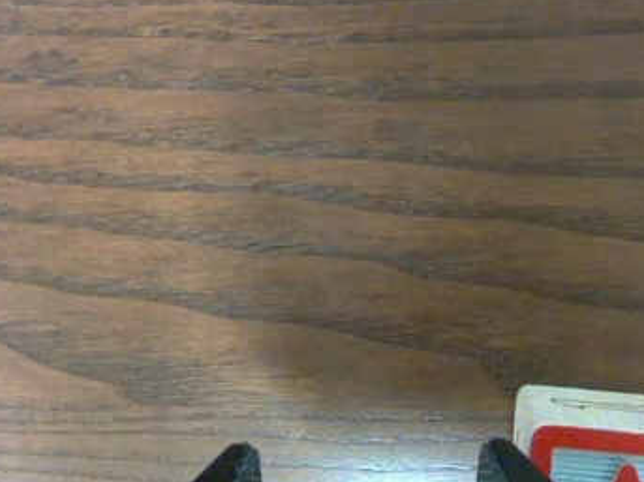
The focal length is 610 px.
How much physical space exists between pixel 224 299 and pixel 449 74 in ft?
0.22

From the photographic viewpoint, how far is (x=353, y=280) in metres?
0.13

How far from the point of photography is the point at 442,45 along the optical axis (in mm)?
124

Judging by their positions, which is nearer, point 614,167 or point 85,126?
point 614,167

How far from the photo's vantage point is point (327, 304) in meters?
0.13

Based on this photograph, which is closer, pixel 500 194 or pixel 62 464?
pixel 500 194

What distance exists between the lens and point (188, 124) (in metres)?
0.14

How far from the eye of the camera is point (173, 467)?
134mm

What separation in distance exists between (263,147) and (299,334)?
0.04 meters

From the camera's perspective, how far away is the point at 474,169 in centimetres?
12.1

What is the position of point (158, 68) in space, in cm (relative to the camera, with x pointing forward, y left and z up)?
(13.9, 3.6, 3.8)

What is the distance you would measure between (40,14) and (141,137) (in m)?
0.04

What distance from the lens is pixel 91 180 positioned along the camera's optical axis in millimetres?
141

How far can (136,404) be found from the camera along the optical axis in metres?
0.14

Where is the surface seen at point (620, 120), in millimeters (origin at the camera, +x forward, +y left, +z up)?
(115, -58, 23)

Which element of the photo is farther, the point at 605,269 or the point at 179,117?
the point at 179,117

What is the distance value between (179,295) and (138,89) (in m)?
0.05

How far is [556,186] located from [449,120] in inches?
0.98

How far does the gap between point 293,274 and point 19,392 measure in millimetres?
71

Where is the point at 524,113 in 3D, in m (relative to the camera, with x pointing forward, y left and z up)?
(0.119, -0.040, 0.025)

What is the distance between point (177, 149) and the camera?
137 millimetres
